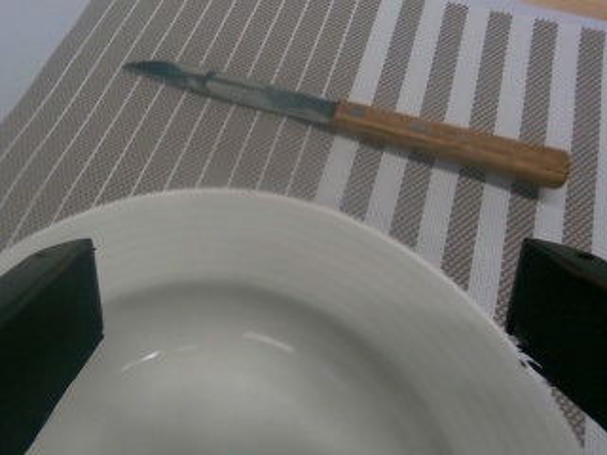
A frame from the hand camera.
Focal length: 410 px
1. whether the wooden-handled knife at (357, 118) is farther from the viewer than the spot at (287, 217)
Yes
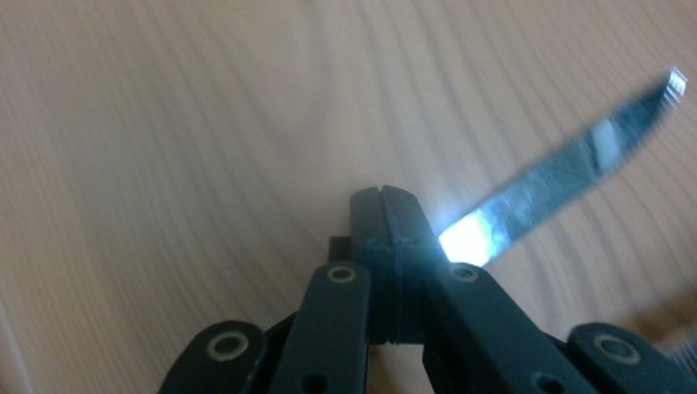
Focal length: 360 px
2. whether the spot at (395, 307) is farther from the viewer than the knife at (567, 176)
No
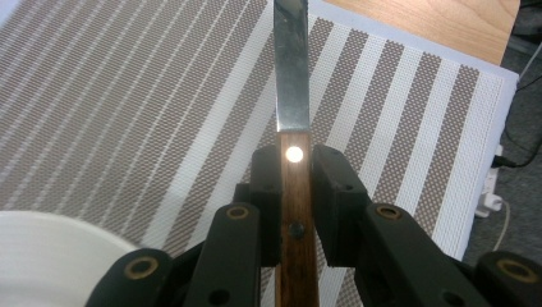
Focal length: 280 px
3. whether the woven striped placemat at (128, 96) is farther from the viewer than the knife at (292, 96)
Yes
